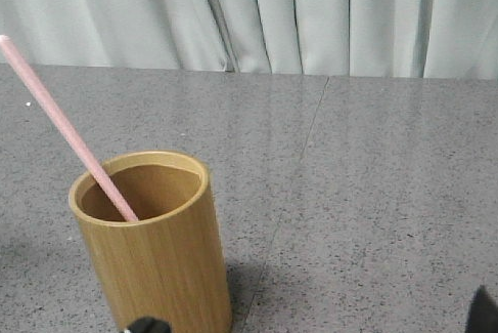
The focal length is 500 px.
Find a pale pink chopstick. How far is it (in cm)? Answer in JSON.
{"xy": [2, 41], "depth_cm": 28.0}
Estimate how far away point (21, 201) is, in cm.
52.5
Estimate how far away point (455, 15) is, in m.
0.684
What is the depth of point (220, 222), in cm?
48.5
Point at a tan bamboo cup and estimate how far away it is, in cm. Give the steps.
Position in the image: (159, 264)
Opposite edges: (101, 282), (218, 236)
Span in pixels = sqrt((218 - 101)^2 + (282 - 236)^2) = 126 px
Actual span ≈ 7.6 cm
Depth = focal length * actual span / span in pixels = 500 * 7.6 / 126 = 30.2 cm
